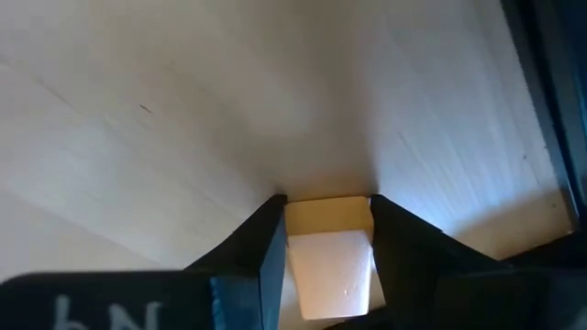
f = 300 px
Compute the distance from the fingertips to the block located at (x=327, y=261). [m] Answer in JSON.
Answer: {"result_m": 0.017}
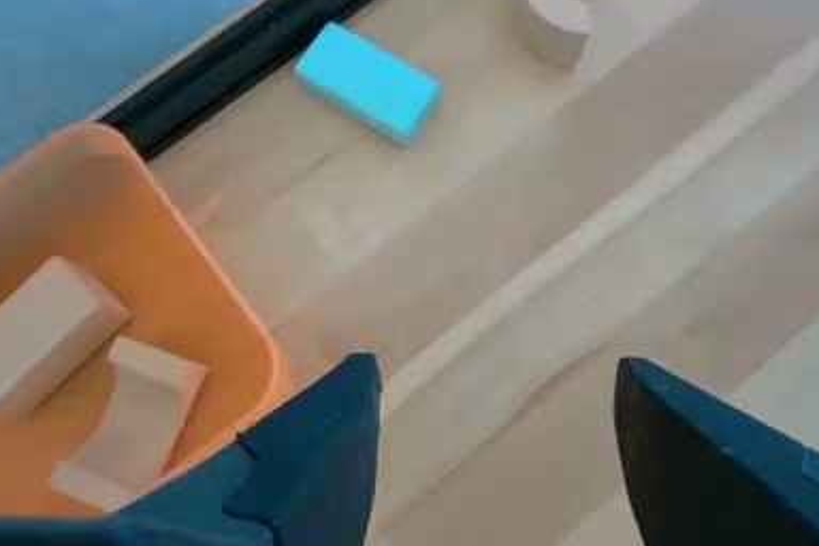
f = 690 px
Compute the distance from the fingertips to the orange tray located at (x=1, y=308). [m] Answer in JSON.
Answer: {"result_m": 0.243}
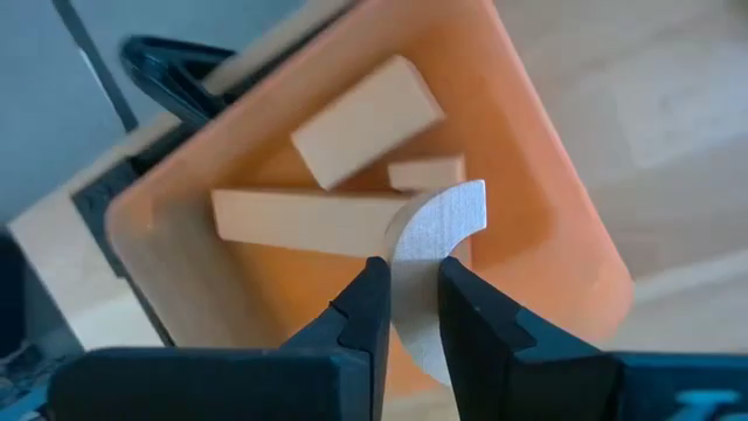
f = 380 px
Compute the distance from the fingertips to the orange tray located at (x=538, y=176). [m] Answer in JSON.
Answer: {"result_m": 0.099}
